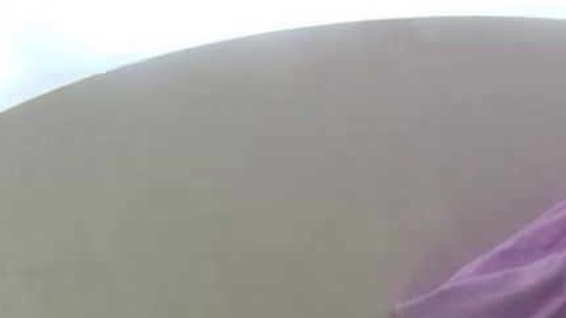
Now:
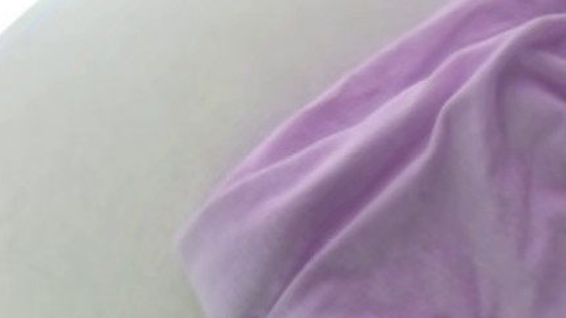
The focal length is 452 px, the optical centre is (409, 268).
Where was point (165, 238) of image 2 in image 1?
[379, 297]
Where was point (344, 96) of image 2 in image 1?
[513, 250]
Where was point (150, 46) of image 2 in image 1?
[376, 152]
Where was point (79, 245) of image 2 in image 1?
[302, 278]
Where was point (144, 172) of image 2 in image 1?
[367, 246]
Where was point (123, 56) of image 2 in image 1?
[352, 148]
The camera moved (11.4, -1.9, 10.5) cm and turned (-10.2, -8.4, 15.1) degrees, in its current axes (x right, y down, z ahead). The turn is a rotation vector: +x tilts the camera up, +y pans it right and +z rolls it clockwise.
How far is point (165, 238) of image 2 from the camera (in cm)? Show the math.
Match in image 1: (379, 297)
Lens distortion: too large to triangulate
Estimated depth ~ 15.6 cm
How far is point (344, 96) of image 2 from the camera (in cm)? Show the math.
Match in image 1: (513, 250)
Lens distortion: too large to triangulate
Estimated depth ~ 14.8 cm
